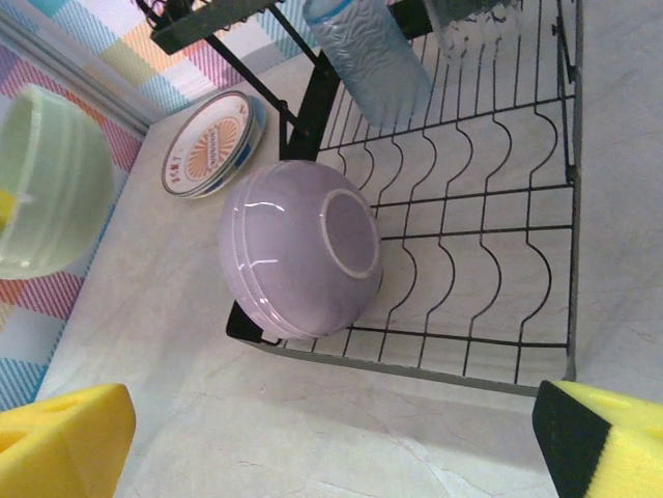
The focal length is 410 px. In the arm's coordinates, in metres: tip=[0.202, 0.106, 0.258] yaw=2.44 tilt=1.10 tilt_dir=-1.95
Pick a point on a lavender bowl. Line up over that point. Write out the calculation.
Lavender bowl: pixel (300, 249)
Where the gripper would land: (525, 464)
Gap right in the image ~ -0.093 m
Gap up in the image ~ 0.131 m
Image right, in the arm's axes = (cos(yaw), sin(yaw)) = (cos(2.44), sin(2.44)) = (-0.764, 0.645)
Image up, in the arm's axes = (-sin(yaw), cos(yaw)) = (-0.645, -0.764)
Move = gap right * image right + gap up * image up = -0.093 * (-0.764, 0.645) + 0.131 * (-0.645, -0.764) = (-0.013, -0.160) m
Target = tip + move = (0.202, 0.106) + (-0.013, -0.160) = (0.189, -0.054) m
Distance to move = sqrt((-0.013)**2 + (-0.160)**2) = 0.161 m
Lined up before moving (within 0.02 m)? 0.161 >= 0.02, so no
